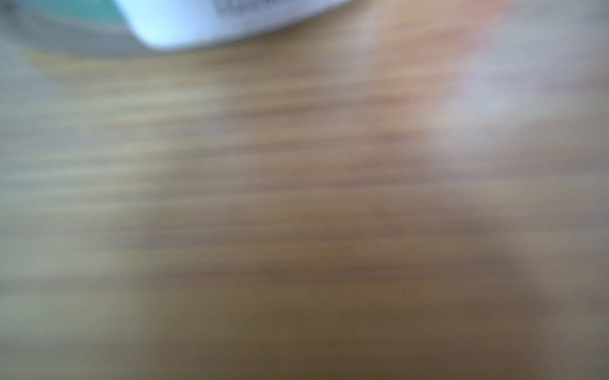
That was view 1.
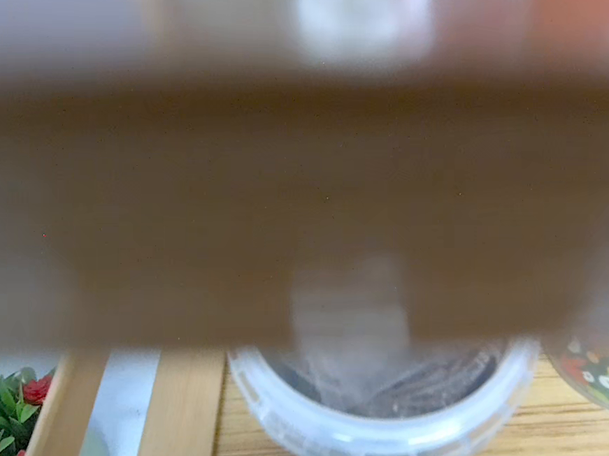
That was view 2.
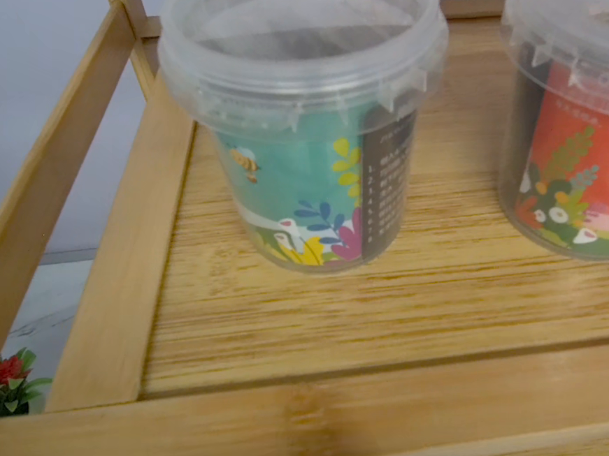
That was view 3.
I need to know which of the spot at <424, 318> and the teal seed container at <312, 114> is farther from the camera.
the spot at <424, 318>
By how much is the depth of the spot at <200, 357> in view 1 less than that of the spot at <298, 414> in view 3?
7.0 centimetres
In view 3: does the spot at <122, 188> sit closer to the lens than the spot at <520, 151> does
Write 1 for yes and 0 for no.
0
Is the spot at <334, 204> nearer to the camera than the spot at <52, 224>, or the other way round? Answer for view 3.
the spot at <334, 204>
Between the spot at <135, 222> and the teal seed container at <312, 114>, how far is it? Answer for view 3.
9.0 centimetres
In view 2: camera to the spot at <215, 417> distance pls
14.4 centimetres
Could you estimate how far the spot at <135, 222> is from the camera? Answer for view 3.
16.7 centimetres
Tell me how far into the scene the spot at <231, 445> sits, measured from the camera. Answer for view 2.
14.0 centimetres
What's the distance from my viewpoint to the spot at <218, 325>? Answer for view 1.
4.6 centimetres
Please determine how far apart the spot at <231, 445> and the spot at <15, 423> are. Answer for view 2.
29.0 centimetres
